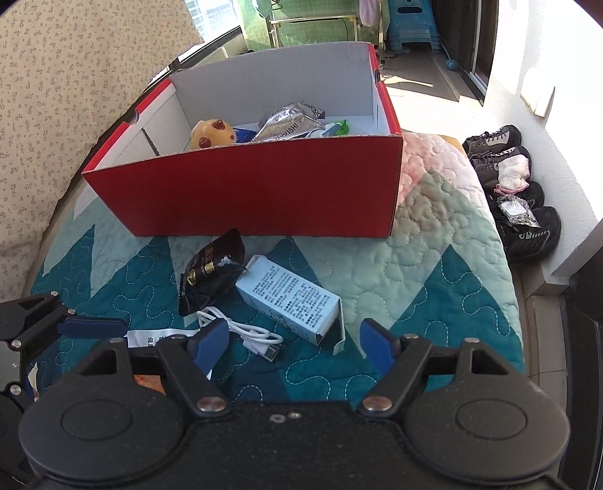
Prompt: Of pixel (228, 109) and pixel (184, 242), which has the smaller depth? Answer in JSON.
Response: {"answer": "pixel (184, 242)"}

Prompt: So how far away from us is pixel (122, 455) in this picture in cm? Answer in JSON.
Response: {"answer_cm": 4}

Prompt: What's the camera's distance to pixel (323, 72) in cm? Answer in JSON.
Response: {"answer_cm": 29}

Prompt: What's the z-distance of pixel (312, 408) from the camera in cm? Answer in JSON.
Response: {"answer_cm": 6}

